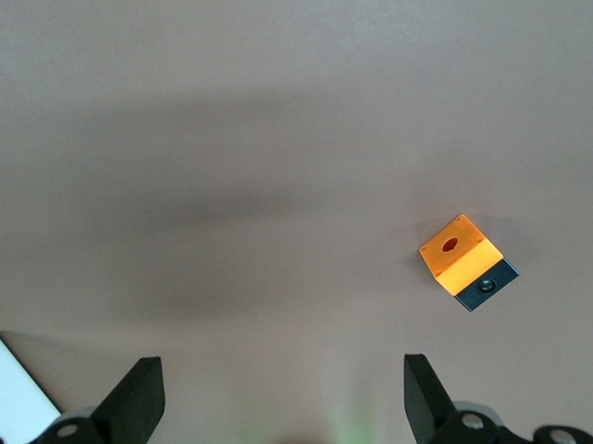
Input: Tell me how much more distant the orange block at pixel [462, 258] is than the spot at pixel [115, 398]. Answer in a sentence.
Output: The camera's distance to the orange block at pixel [462, 258] is greater than its distance to the spot at pixel [115, 398] by 32 centimeters.
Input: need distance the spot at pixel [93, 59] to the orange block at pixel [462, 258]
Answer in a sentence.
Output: The distance of the spot at pixel [93, 59] from the orange block at pixel [462, 258] is about 45 centimeters.
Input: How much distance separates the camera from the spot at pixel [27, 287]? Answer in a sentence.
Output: The camera is separated from the spot at pixel [27, 287] by 55 centimeters.
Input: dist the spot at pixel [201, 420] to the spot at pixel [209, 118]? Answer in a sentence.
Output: The 3D distance between the spot at pixel [201, 420] and the spot at pixel [209, 118] comes to 46 centimeters.
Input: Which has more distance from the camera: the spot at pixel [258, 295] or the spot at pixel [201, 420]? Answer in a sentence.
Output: Of the spot at pixel [201, 420] and the spot at pixel [258, 295], the one farther from the camera is the spot at pixel [201, 420].
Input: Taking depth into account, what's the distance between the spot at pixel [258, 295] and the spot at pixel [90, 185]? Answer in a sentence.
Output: Taking depth into account, the spot at pixel [258, 295] and the spot at pixel [90, 185] are 25 centimeters apart.
